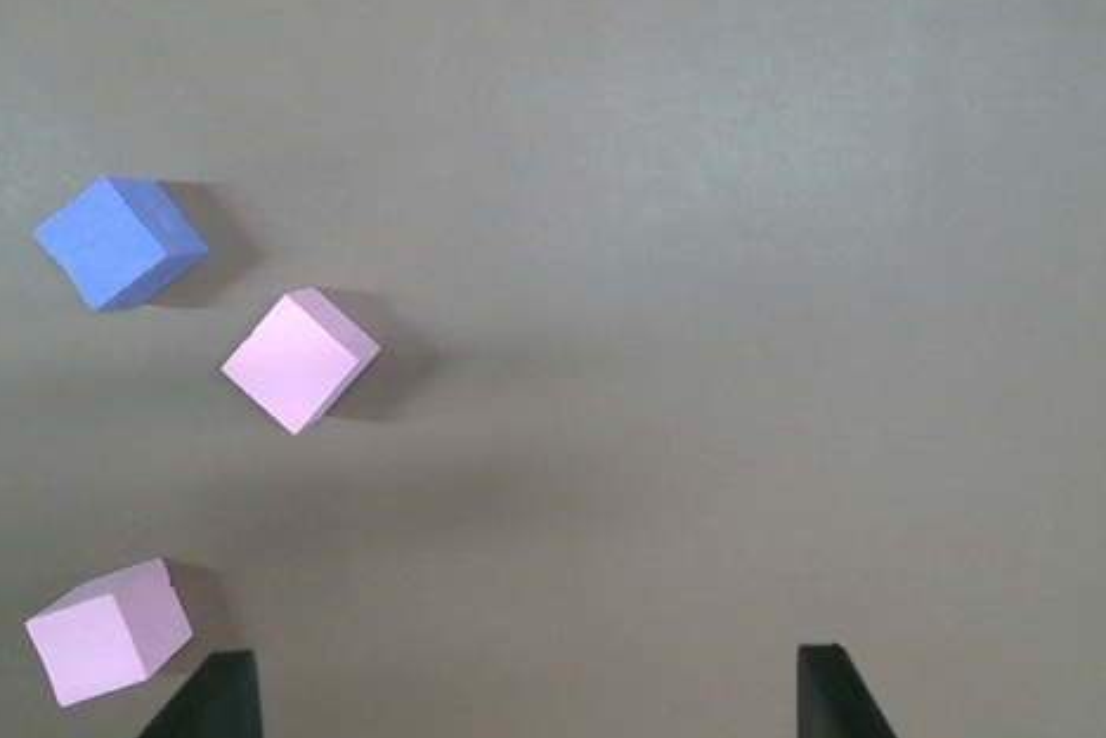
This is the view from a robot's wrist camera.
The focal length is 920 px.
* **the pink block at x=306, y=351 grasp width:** 6.4 cm
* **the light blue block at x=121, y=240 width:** 7.5 cm
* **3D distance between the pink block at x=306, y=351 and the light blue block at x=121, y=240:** 12.6 cm
